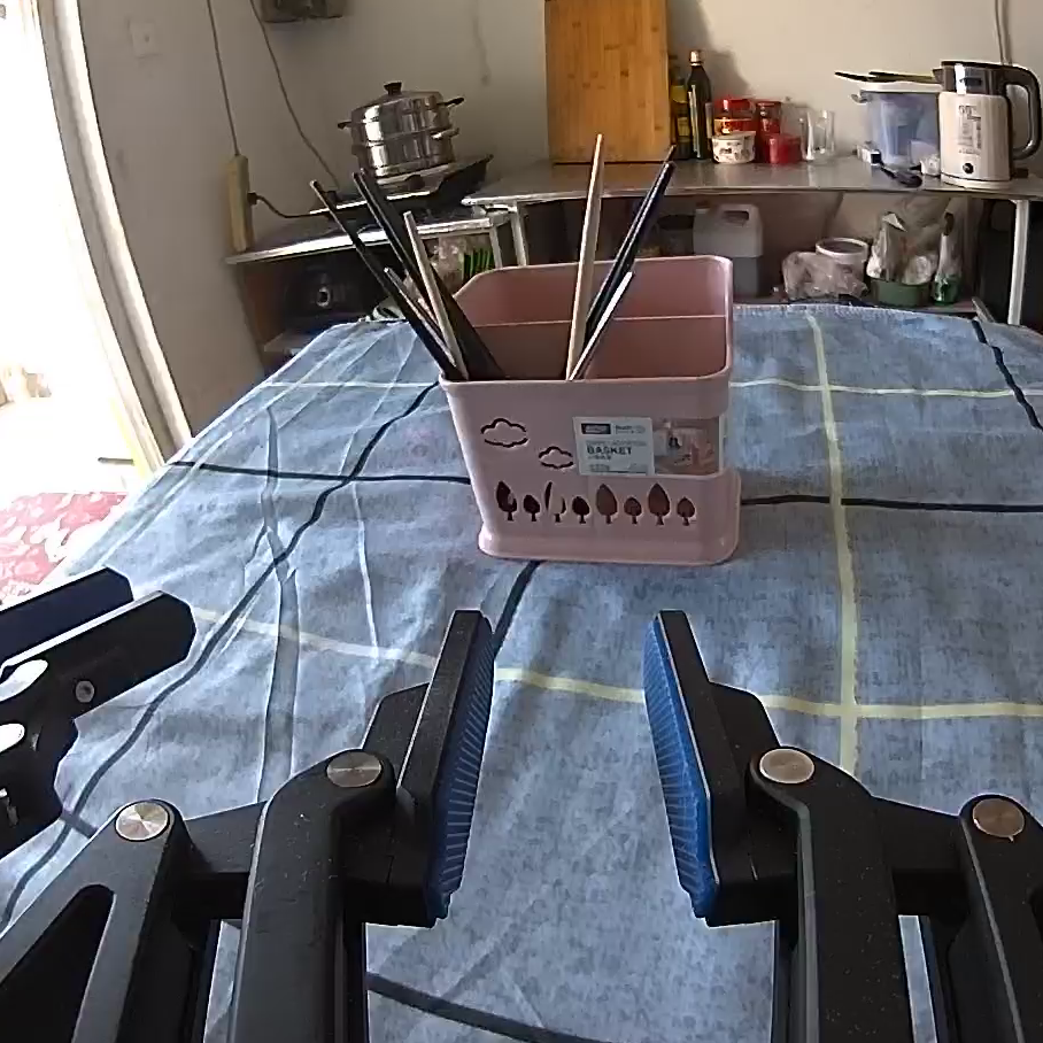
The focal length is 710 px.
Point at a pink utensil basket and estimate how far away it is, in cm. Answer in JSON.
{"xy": [609, 465], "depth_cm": 35.9}
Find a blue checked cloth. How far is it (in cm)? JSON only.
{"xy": [959, 600], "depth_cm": 30.7}
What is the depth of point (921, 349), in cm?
55.4
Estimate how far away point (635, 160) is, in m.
1.582
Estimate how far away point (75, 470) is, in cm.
220.0
